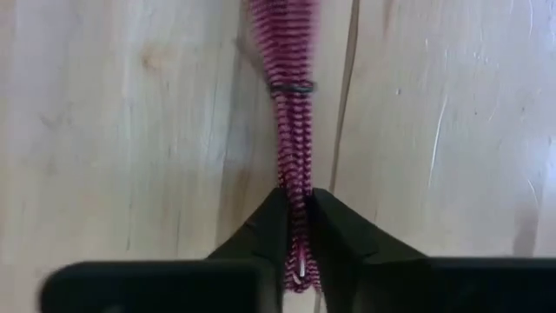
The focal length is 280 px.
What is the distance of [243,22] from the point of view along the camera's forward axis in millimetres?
110

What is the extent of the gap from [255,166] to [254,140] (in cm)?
1.0

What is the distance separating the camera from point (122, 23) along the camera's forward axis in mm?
110

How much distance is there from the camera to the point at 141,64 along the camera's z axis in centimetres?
11.1

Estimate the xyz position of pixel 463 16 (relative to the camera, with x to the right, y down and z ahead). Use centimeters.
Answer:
(7.3, -5.4, 11.0)

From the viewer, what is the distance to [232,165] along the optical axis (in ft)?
0.37

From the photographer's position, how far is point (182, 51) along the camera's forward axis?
0.11 meters

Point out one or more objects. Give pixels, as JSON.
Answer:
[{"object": "cord", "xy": [294, 130]}]

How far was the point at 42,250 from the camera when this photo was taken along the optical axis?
11.6 cm

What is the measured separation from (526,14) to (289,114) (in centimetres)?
10.2

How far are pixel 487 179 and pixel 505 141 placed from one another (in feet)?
0.06

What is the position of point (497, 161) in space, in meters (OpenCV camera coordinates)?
(0.089, 0.003, 0.113)

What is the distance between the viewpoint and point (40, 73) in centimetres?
11.1

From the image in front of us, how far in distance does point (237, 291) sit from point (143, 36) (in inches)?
4.33

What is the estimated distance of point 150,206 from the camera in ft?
0.38
